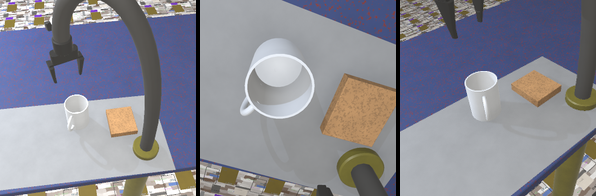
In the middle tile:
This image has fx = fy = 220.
Prompt: Robot, is the box at (x=359, y=110) under 100 millimeters from your finger tips? True or false?
Response: false

